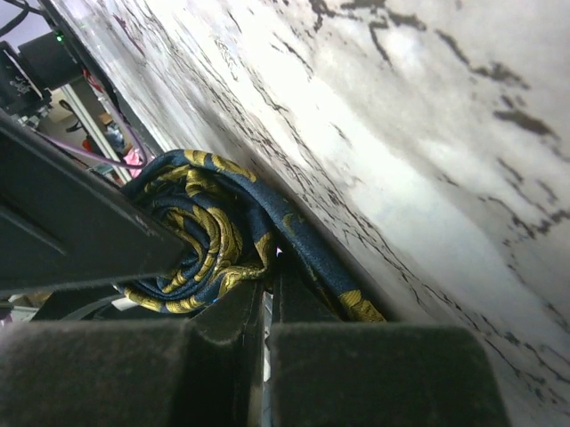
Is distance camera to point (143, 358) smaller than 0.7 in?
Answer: No.
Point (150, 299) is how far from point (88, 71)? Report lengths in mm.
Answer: Estimated: 459 mm.
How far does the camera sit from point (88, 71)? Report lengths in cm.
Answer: It's 46.9 cm away.
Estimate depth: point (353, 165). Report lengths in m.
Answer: 0.068 m.
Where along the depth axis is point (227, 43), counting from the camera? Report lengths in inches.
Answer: Close to 3.2 in.
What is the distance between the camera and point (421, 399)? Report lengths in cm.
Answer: 3.0 cm.
